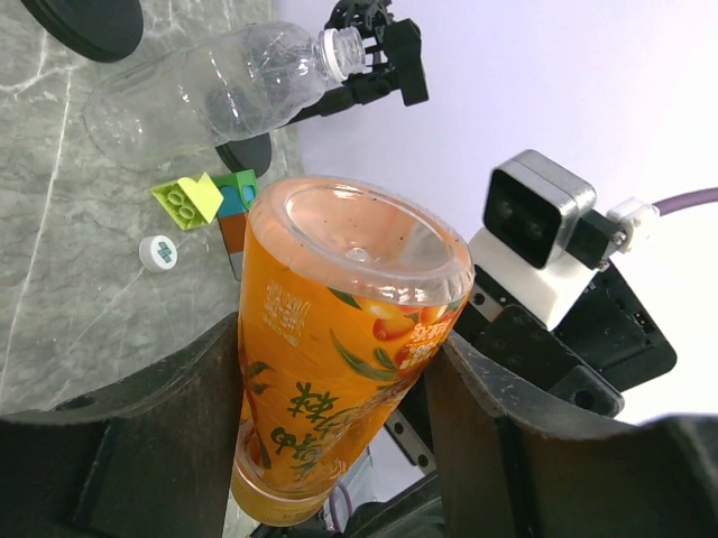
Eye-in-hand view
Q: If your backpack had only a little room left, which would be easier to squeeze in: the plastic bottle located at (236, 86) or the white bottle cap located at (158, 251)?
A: The white bottle cap.
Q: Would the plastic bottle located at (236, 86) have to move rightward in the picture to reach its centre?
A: Yes.
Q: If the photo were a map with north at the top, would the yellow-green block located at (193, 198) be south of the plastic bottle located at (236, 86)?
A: Yes.
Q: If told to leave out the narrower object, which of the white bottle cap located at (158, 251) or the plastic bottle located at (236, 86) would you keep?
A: The plastic bottle.
